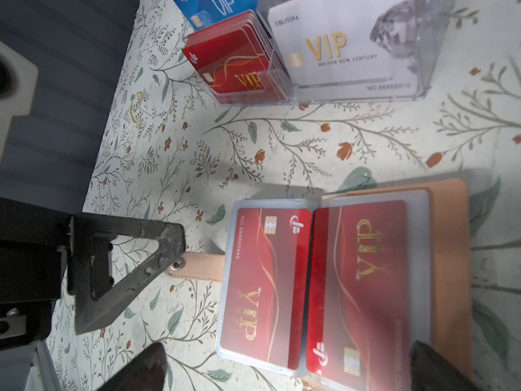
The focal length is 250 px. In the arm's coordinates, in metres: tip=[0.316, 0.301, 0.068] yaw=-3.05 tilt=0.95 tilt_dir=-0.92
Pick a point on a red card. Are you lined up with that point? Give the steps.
Red card: at (357, 317)
Where the gripper would land, going straight down: (335, 341)
Gap right in the picture ≈ 0.014 m
Gap up in the picture ≈ 0.012 m
Picture right, in the arm's axes = (cos(yaw), sin(yaw)) = (cos(-3.05), sin(-3.05)) = (-0.996, -0.091)
Picture up, in the arm's axes = (-sin(yaw), cos(yaw)) = (0.091, -0.996)
Move = gap right × picture right + gap up × picture up = 0.014 × (-0.996, -0.091) + 0.012 × (0.091, -0.996) = (-0.013, -0.013) m
New position = tip + move = (0.316, 0.301) + (-0.013, -0.013) = (0.303, 0.288) m
Length of the move = √((-0.013)² + (-0.013)²) = 0.018 m
Lined up (within 0.02 m)? 0.018 < 0.02, so yes
